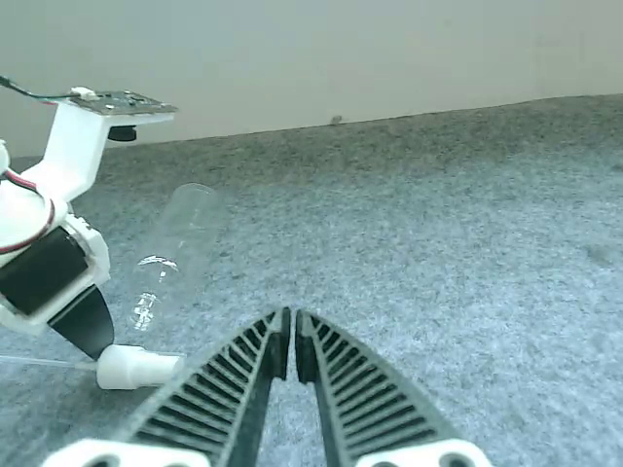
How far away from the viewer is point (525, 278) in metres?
0.26

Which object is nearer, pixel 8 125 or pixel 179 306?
pixel 179 306

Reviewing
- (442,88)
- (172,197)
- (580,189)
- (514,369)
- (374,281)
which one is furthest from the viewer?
(442,88)

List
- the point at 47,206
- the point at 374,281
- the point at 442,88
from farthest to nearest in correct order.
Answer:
the point at 442,88 > the point at 374,281 > the point at 47,206

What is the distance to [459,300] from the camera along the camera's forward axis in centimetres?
25.6

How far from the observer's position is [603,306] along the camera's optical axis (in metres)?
0.24

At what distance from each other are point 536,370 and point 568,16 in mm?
329

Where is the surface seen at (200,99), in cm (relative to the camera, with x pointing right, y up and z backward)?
(-12.0, 13.2, -43.1)

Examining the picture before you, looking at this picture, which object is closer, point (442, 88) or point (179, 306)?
point (179, 306)

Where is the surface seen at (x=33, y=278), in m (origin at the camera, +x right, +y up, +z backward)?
(-0.108, -0.017, -0.165)

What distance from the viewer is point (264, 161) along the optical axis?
0.40 metres

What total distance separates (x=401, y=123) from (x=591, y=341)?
266 millimetres

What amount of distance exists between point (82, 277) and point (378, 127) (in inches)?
12.33

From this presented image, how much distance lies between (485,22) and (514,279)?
25.0 centimetres

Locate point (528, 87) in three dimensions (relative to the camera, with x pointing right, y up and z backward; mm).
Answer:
(199, 142, -425)

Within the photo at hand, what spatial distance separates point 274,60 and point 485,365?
12.60 inches

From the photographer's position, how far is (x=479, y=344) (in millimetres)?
232

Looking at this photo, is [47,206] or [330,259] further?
[330,259]

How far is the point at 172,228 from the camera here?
0.34 meters

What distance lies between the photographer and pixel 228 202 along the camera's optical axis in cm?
35.9

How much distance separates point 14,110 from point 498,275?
47.0cm

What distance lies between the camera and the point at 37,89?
0.42 m

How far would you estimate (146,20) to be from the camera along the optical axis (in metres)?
0.39
